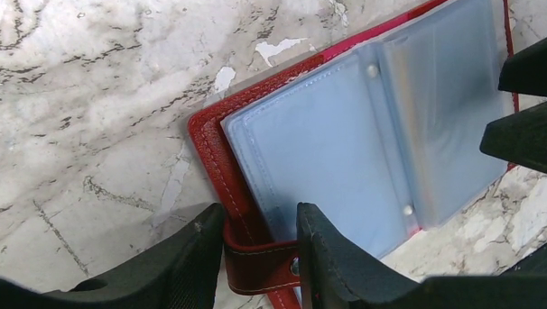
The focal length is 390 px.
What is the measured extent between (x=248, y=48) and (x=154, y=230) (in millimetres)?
75

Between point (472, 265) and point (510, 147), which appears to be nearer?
point (510, 147)

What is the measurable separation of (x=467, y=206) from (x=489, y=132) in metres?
0.09

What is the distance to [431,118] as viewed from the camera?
173mm

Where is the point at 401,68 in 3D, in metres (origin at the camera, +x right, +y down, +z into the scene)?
(0.052, -0.035, 0.160)

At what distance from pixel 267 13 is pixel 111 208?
3.47 inches

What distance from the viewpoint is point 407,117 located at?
6.58 inches

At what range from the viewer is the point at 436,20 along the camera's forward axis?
0.538 ft

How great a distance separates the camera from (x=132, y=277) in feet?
0.25

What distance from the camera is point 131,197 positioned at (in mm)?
137

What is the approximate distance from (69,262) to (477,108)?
183mm

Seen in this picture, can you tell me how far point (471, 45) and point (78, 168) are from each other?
0.17 m

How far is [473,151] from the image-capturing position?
0.19 m

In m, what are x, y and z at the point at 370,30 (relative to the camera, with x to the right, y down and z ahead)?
(0.039, -0.050, 0.159)

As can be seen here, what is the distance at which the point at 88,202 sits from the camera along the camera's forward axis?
13.2 centimetres

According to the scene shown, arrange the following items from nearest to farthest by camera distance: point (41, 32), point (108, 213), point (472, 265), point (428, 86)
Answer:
point (41, 32) < point (108, 213) < point (428, 86) < point (472, 265)

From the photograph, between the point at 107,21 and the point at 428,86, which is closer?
the point at 107,21

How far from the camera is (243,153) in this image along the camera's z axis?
0.14 meters

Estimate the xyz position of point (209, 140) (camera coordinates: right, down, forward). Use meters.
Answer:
(-0.023, -0.005, 0.141)

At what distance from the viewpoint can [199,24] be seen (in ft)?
0.44

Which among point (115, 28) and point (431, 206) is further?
point (431, 206)

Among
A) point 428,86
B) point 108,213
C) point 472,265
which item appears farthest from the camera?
point 472,265
